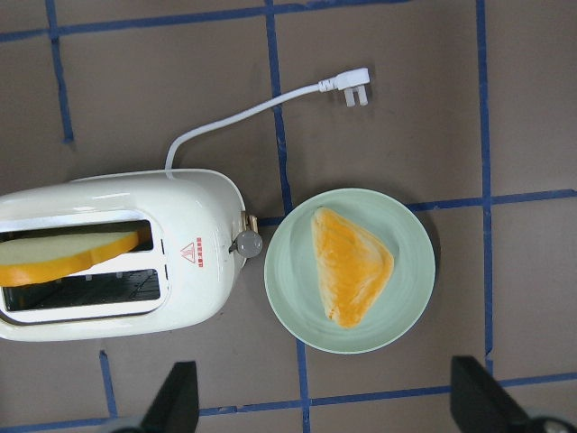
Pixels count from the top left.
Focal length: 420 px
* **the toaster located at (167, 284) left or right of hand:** Left.
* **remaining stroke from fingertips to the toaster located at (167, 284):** 19 centimetres.
